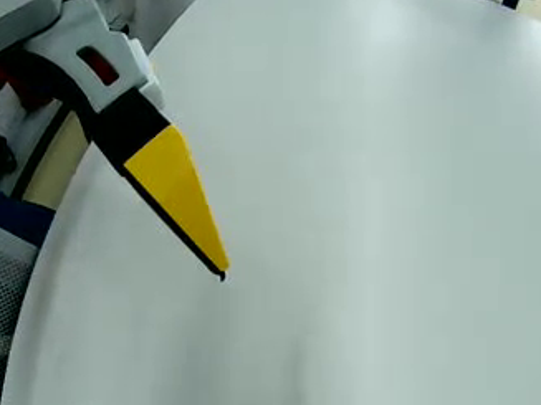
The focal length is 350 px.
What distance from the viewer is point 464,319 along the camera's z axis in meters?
0.197

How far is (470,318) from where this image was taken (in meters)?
0.197

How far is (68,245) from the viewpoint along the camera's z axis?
0.811 feet

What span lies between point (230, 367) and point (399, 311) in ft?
0.366

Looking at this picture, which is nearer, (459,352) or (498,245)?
(459,352)

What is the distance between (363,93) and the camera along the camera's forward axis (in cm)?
30.7

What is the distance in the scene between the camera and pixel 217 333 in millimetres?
205

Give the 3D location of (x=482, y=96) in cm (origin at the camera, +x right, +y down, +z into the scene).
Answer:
(21.3, -12.2, 30.8)

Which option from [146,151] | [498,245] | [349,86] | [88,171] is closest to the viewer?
[146,151]

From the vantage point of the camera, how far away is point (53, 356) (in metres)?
0.201

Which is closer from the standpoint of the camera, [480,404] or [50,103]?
[480,404]

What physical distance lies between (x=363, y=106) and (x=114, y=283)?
24.7 centimetres

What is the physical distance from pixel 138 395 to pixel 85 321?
0.068m

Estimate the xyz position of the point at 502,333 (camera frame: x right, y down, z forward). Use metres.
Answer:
(0.159, 0.080, 0.189)

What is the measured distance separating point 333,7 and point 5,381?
0.522 metres

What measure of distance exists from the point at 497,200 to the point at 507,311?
0.092 meters

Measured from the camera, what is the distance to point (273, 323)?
206 millimetres

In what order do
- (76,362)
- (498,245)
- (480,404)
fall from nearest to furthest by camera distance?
(480,404) → (76,362) → (498,245)

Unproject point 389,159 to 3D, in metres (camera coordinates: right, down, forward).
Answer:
(0.092, -0.037, 0.265)

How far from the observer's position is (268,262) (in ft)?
0.745

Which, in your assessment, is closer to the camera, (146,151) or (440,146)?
(146,151)

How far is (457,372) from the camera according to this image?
18.0 centimetres

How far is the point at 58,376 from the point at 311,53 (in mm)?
365
